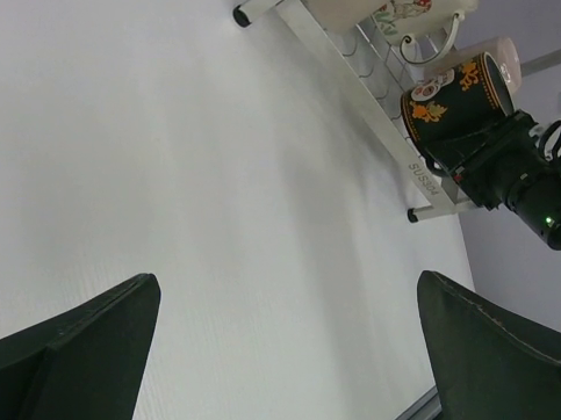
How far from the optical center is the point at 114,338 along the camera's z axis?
113 millimetres

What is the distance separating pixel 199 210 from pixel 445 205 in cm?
38.1

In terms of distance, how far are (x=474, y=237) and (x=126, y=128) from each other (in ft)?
2.264

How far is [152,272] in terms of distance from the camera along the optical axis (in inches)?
14.80

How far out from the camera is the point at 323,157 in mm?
568

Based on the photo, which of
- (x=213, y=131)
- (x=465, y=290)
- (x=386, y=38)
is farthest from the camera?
(x=386, y=38)

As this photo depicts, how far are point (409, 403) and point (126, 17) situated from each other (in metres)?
0.564

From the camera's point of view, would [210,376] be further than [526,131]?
No

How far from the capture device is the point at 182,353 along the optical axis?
381mm

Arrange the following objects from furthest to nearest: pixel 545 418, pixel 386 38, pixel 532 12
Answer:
1. pixel 532 12
2. pixel 386 38
3. pixel 545 418

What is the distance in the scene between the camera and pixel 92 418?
100 millimetres

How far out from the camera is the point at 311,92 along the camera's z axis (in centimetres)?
57.6

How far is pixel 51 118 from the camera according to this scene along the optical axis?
343 millimetres

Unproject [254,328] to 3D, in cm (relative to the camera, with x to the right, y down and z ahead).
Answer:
(-2.5, 11.6, 44.0)

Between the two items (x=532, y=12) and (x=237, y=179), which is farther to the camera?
(x=532, y=12)

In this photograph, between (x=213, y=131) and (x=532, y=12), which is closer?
(x=213, y=131)

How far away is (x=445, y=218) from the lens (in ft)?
2.535

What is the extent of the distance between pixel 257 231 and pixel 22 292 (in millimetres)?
223

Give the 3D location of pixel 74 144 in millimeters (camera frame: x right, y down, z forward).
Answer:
(-159, -51, 352)

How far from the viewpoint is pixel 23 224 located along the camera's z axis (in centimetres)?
31.5

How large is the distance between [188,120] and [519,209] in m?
0.336

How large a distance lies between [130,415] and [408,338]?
55.9cm

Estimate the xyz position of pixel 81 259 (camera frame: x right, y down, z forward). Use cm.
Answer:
(-14.9, 3.7, 33.8)
